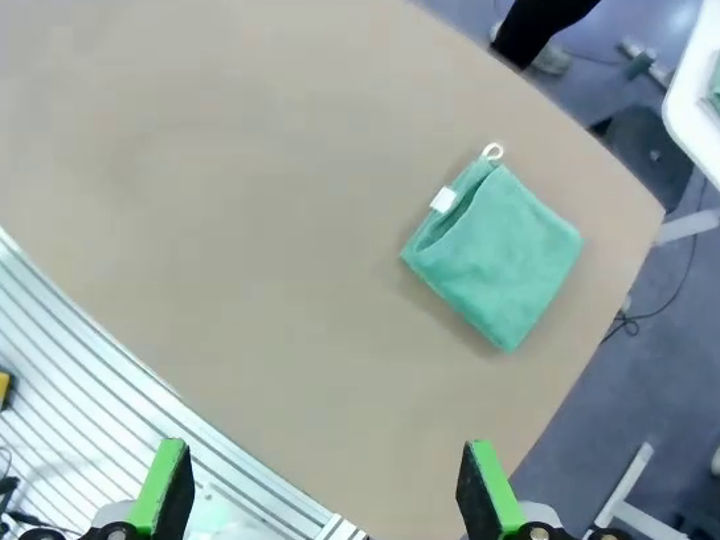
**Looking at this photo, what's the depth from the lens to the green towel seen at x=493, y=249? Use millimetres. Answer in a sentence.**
From the lens, the green towel seen at x=493, y=249 is about 526 millimetres away.

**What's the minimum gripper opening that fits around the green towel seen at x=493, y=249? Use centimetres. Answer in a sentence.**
In reality, the green towel seen at x=493, y=249 is 18.5 centimetres wide.

